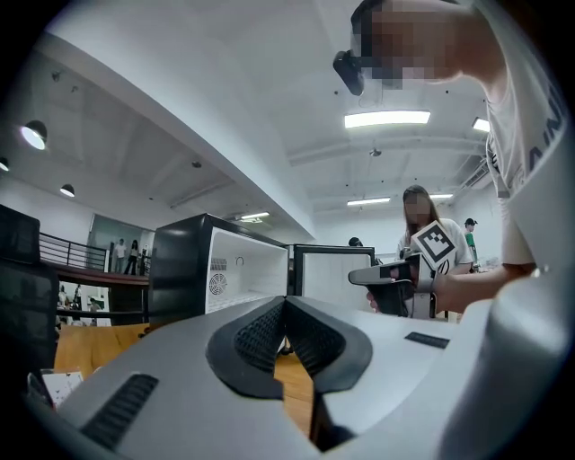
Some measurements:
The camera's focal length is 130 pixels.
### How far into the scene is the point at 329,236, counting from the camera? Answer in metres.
4.83 m

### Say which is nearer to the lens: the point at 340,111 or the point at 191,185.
the point at 340,111

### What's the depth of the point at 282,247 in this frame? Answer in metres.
0.54 m

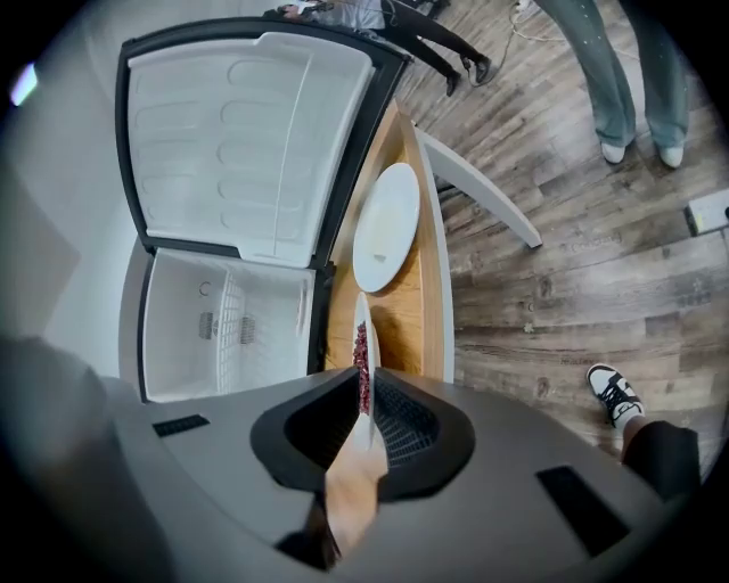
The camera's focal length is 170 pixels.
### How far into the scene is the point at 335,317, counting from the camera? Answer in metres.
0.38 m

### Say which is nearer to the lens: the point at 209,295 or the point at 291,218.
the point at 291,218

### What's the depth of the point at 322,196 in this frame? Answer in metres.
0.22 m

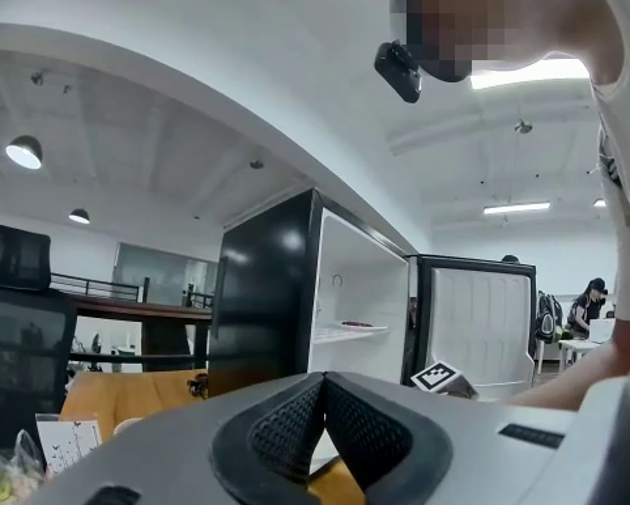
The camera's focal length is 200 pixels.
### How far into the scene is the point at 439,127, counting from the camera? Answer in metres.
2.24 m

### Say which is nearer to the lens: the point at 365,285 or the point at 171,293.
the point at 365,285

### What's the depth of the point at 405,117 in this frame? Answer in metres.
2.33 m

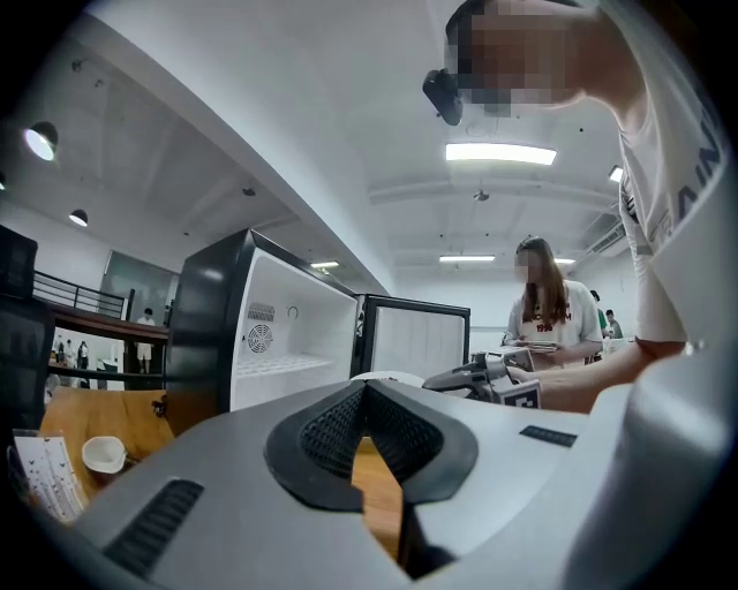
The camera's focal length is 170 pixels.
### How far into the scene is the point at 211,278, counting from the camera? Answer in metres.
0.22 m

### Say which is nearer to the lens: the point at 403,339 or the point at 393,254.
the point at 403,339

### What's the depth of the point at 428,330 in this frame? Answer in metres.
0.58 m

